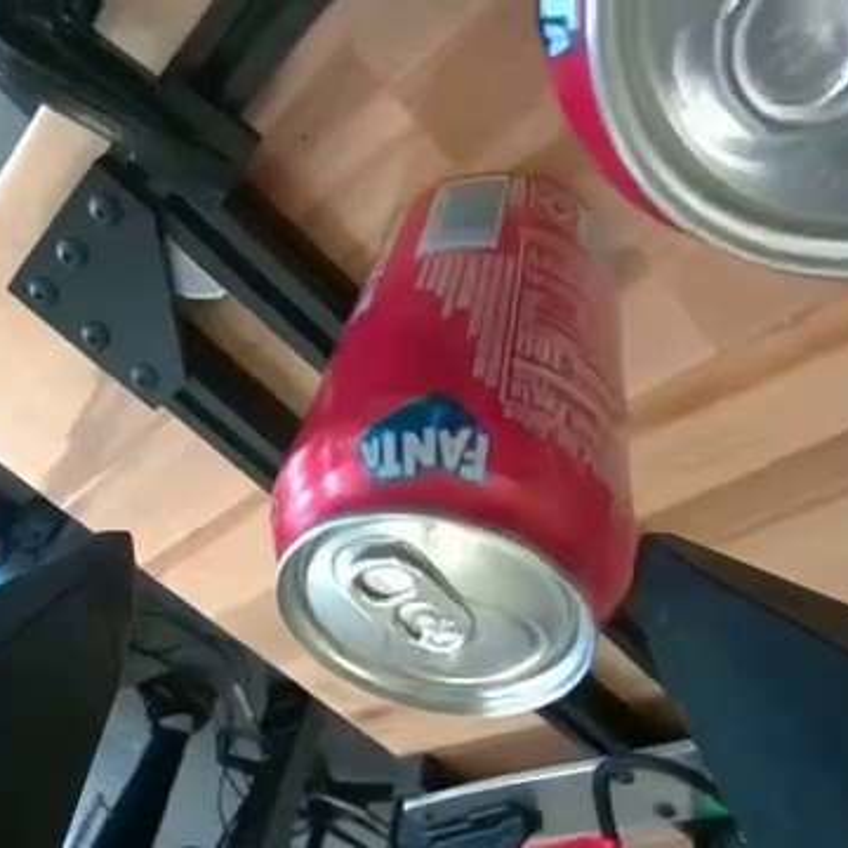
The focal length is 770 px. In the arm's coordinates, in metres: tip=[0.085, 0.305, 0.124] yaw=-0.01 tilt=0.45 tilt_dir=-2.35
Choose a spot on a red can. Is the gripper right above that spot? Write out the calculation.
Red can: at (467, 448)
Where the gripper would land: (399, 536)
Offset right in the picture ≈ 0.008 m
Offset up in the picture ≈ 0.010 m
Picture right, in the arm's axes = (cos(yaw), sin(yaw)) = (cos(-0.01), sin(-0.01)) = (1.000, -0.010)
Picture up, in the arm's axes = (-sin(yaw), cos(yaw)) = (0.010, 1.000)
Move = offset right * picture right + offset up * picture up = 0.008 * (1.000, -0.010) + 0.010 * (0.010, 1.000) = (0.008, 0.010) m
New position = tip + move = (0.085, 0.305) + (0.008, 0.010) = (0.093, 0.315) m
Length of the move = sqrt(0.008^2 + 0.010^2) = 0.013 m
Lined up (within 0.02 m)? 0.013 < 0.02, so yes
